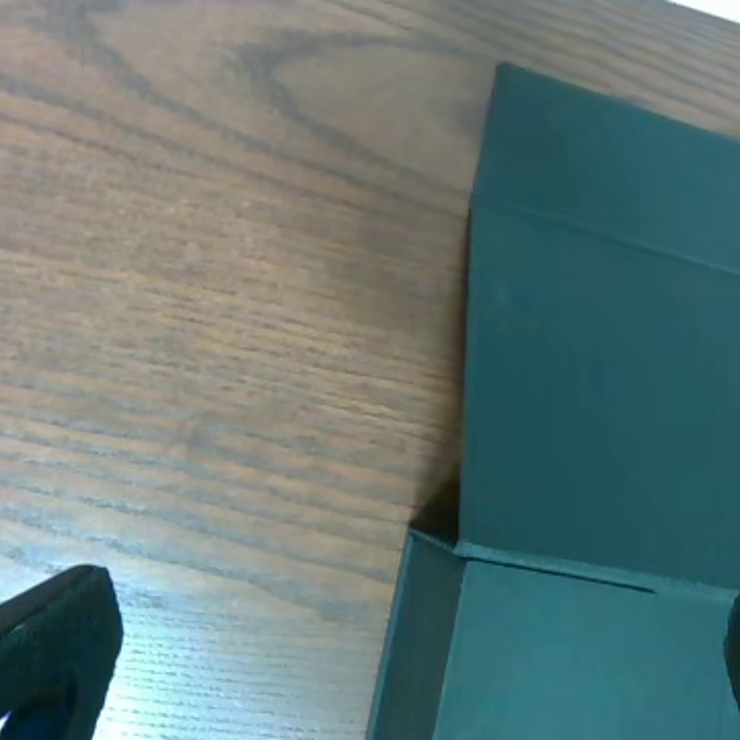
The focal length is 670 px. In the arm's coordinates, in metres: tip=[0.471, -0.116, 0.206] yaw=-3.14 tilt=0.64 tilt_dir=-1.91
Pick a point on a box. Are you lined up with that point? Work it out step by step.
Box: at (662, 475)
Spot straight below the gripper: (296, 510)
Error right in the picture ≈ 0.144 m
Error up in the picture ≈ 0.018 m
Picture right, in the arm's axes = (cos(yaw), sin(yaw)) = (cos(-3.14), sin(-3.14)) = (-1.000, -0.002)
Picture up, in the arm's axes = (-sin(yaw), cos(yaw)) = (0.002, -1.000)
Move = error right × picture right + error up × picture up = 0.144 × (-1.000, -0.002) + 0.018 × (0.002, -1.000) = (-0.144, -0.018) m
Goal = tip + move = (0.471, -0.116) + (-0.144, -0.018) = (0.327, -0.134) m
Length of the move = √((-0.144)² + (-0.018)²) = 0.145 m
Lined up (within 0.02 m)? 0.145 ≥ 0.02, so no
